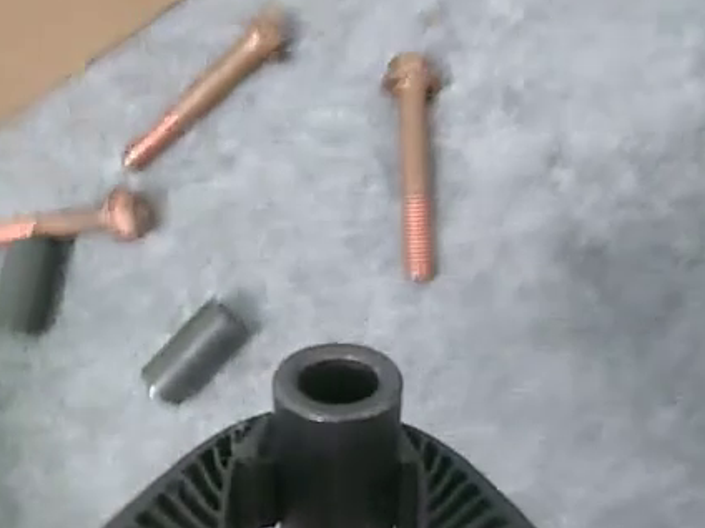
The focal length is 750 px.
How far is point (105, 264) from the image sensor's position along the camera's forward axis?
10.82 inches

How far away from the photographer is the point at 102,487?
0.253 m

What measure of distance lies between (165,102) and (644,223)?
175mm

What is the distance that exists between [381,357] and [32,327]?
0.186 meters

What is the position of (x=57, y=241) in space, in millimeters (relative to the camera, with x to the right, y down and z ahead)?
(-107, -8, 277)

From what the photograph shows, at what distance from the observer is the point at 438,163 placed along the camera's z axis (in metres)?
0.250

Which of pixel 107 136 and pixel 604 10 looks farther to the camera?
pixel 107 136

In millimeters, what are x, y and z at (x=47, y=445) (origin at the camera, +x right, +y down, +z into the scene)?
(-106, 63, 262)

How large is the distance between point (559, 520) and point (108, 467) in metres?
0.148

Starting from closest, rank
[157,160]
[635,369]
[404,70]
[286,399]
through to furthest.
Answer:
[286,399] → [635,369] → [404,70] → [157,160]

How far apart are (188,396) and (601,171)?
0.148 metres

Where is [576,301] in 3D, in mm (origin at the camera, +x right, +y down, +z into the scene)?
(67, 11, 226)

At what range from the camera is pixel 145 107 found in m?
0.289

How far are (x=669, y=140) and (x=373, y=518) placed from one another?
0.543 feet

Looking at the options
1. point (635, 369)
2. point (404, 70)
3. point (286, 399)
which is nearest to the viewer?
point (286, 399)

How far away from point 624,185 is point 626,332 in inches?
1.79

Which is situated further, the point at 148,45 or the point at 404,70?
the point at 148,45

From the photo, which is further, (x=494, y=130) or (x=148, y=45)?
(x=148, y=45)

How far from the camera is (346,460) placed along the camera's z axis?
0.355 ft

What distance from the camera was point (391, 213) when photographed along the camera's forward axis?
0.820 ft

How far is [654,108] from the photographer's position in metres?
0.234

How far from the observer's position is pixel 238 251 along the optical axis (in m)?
0.262

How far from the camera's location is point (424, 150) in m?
0.245
